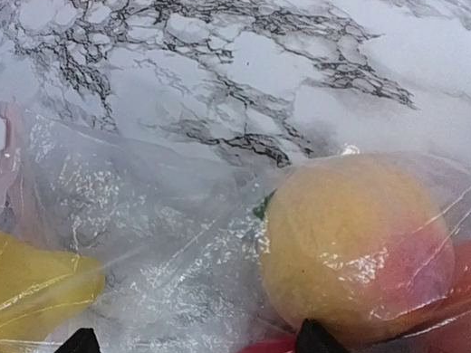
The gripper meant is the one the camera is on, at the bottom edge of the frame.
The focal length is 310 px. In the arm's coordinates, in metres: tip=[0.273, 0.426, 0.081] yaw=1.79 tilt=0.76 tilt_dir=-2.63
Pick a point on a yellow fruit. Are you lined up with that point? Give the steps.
Yellow fruit: at (356, 252)
Where the gripper would land if lowered straight down: (229, 312)
Error right in the image: about 0.051 m
Error up in the image: about 0.028 m
Image right, in the arm's axes = (cos(yaw), sin(yaw)) = (cos(1.79), sin(1.79)) = (-0.217, 0.976)
Image up, in the arm's axes = (-sin(yaw), cos(yaw)) = (-0.976, -0.217)
Move = error right * image right + error up * image up = 0.051 * (-0.217, 0.976) + 0.028 * (-0.976, -0.217) = (-0.038, 0.044) m
Target = tip + move = (0.273, 0.426) + (-0.038, 0.044) = (0.235, 0.470) m
Distance to move = sqrt((-0.038)^2 + 0.044^2) = 0.058 m
Lined up (within 0.02 m)? 0.058 >= 0.02, so no
